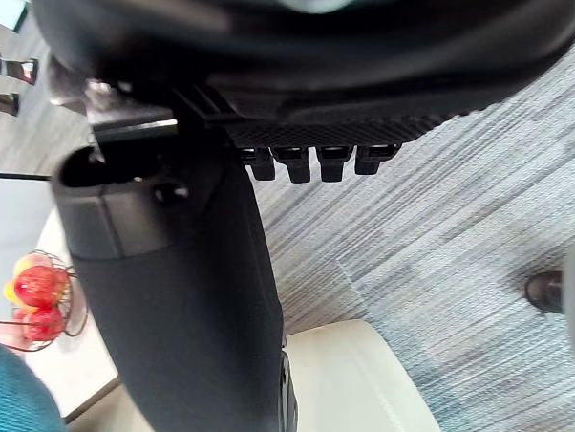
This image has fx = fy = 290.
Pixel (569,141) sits 0.452 m from the camera.
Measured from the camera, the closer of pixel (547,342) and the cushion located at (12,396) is the cushion located at (12,396).
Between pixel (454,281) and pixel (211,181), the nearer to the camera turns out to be pixel (211,181).
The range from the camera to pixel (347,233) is 0.628 m.
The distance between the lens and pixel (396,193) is 0.589 m.
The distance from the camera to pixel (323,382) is 0.308 m.
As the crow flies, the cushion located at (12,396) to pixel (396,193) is 0.591 m.
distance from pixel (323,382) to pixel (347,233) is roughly 0.362 m
